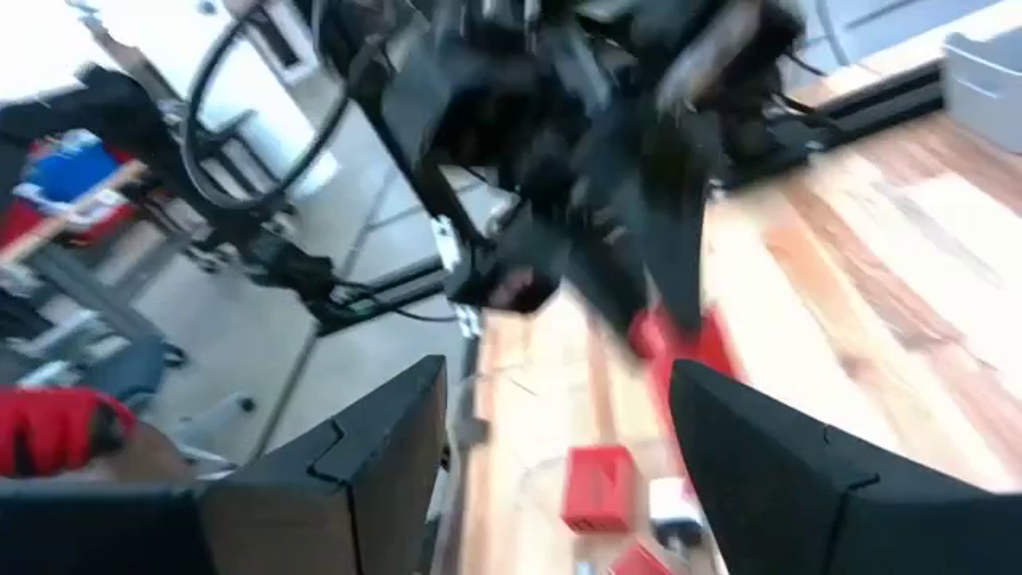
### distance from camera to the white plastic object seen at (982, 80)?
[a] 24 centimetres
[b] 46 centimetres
[b] 46 centimetres

